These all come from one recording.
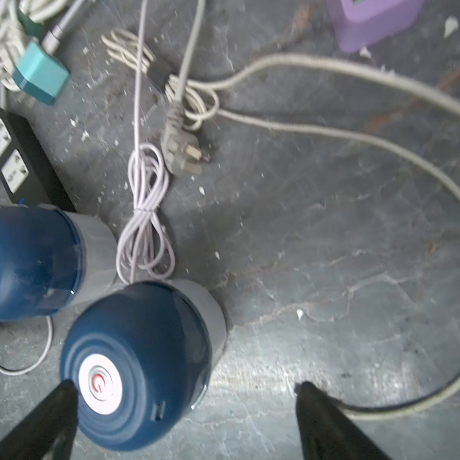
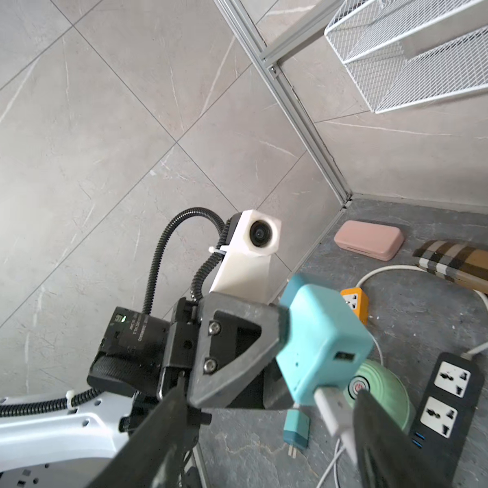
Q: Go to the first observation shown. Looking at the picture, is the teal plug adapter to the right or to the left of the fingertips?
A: left
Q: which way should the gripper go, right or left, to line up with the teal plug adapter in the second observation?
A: right
